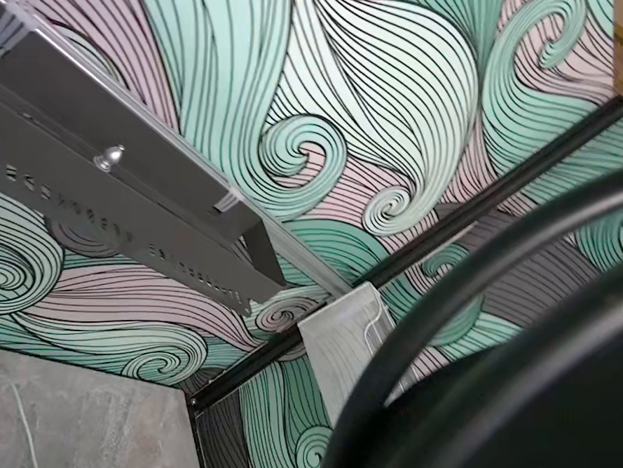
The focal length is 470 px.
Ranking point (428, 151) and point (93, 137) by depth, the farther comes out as point (428, 151).
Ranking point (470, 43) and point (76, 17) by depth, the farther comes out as point (470, 43).
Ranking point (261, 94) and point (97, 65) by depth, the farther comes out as point (261, 94).
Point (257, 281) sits 54 centimeters from the camera.
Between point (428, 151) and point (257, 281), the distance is 36 centimeters.
